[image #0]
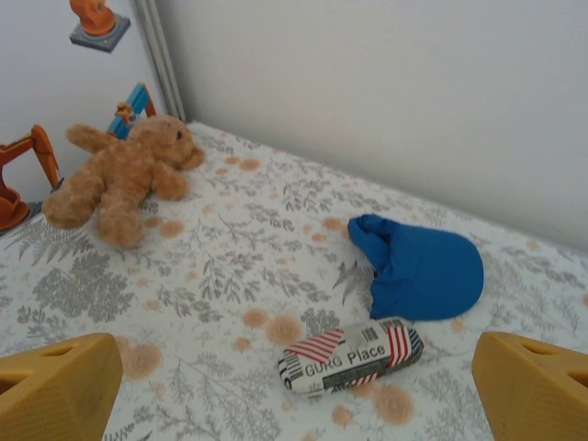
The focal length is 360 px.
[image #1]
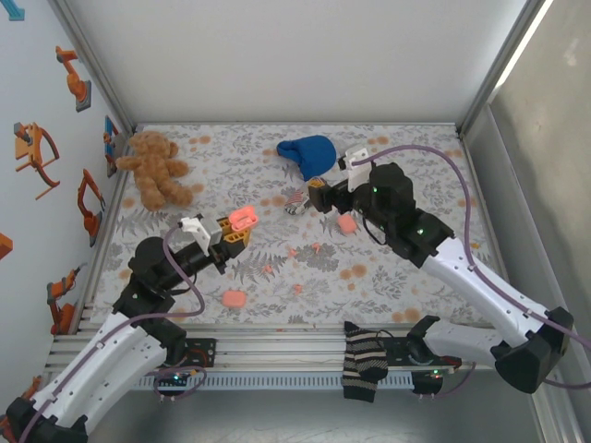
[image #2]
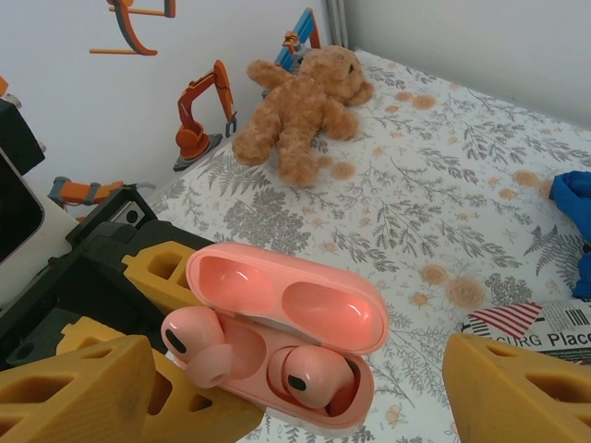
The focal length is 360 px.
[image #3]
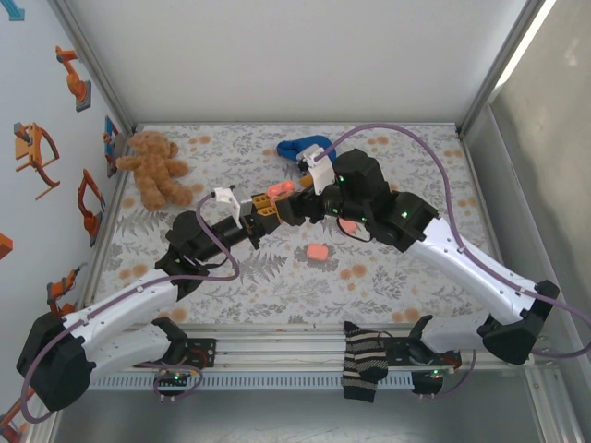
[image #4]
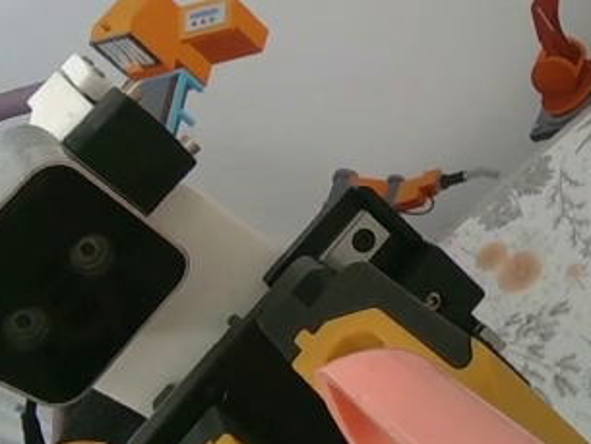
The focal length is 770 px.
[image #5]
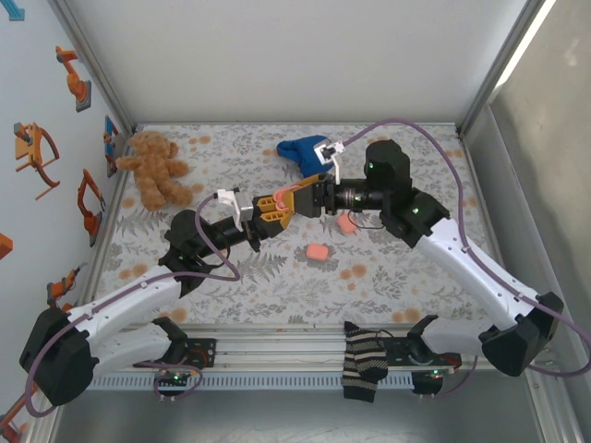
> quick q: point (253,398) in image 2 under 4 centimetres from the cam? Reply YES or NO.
NO
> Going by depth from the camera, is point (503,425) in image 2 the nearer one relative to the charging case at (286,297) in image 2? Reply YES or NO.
YES
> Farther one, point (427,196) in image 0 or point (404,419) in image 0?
Point (427,196) in image 0
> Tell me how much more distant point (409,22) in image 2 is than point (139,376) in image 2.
About 61.0 centimetres
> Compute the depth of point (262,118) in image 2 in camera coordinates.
About 57.8 centimetres
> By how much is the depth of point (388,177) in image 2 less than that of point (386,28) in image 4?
13.3 centimetres
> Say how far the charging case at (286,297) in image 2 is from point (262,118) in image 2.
About 51.4 centimetres
